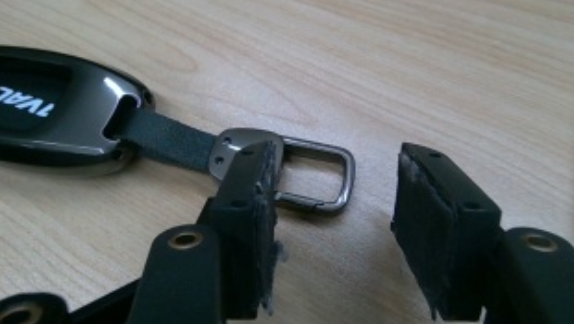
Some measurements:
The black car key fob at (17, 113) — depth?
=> Approximately 12.7 cm.
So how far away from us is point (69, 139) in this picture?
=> It's 12.1 cm away.
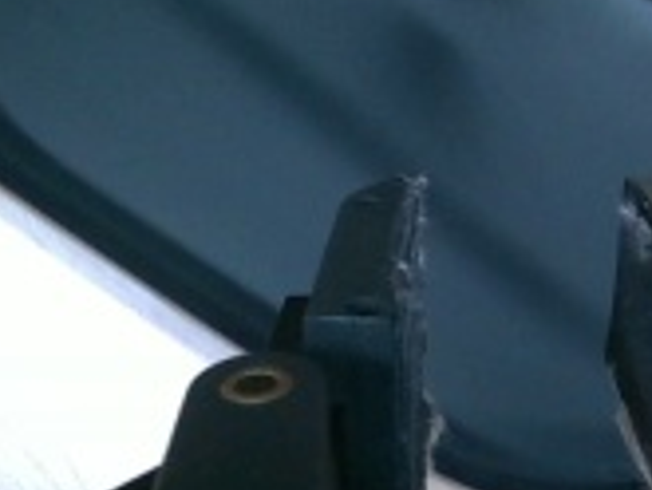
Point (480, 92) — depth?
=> Approximately 24.2 cm.
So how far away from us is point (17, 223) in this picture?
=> It's 26.5 cm away.
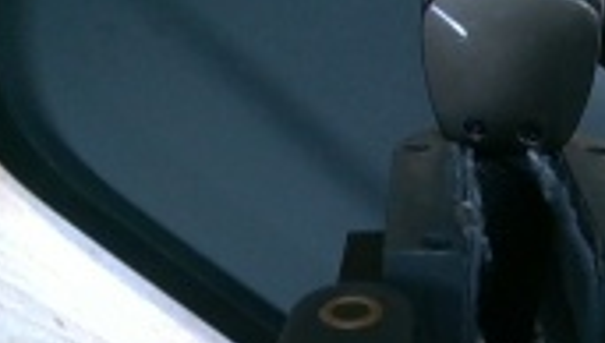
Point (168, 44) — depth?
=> Approximately 28.1 cm.
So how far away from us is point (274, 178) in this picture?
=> It's 27.2 cm away.
